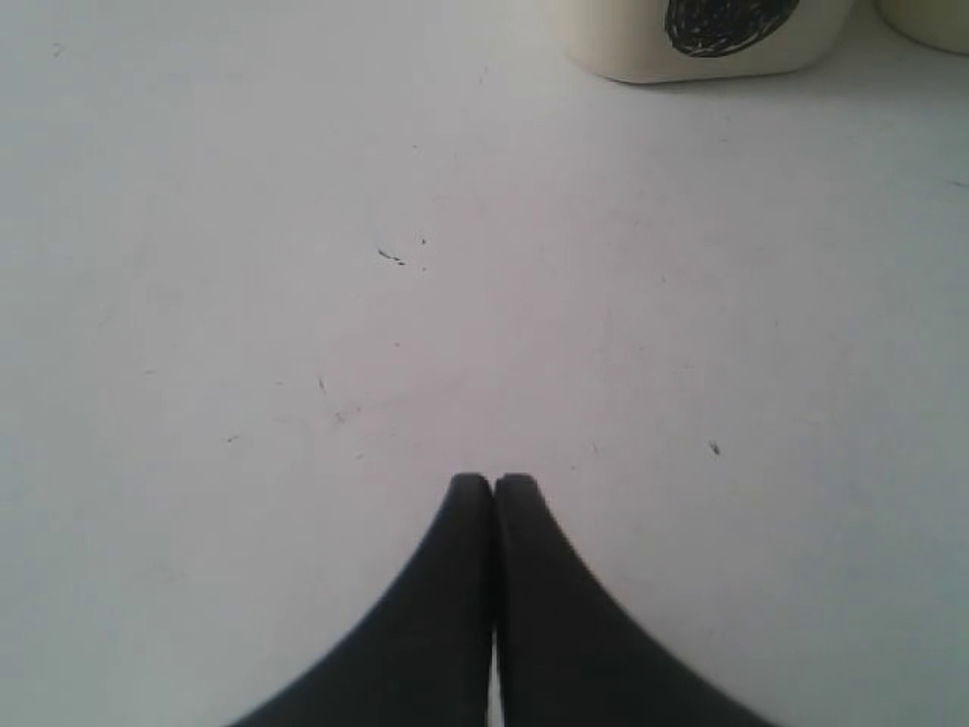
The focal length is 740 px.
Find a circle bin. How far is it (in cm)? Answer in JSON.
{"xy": [713, 29], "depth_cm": 37.0}
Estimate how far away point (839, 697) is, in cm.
19.9
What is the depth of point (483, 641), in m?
0.078
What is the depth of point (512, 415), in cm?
25.9
